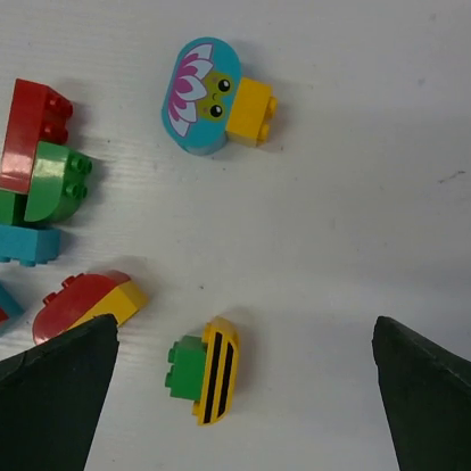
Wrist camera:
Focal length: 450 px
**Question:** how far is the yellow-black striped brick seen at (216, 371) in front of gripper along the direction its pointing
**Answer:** 4.3 cm

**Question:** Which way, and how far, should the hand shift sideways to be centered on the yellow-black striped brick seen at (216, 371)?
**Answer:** Left 2.1 cm

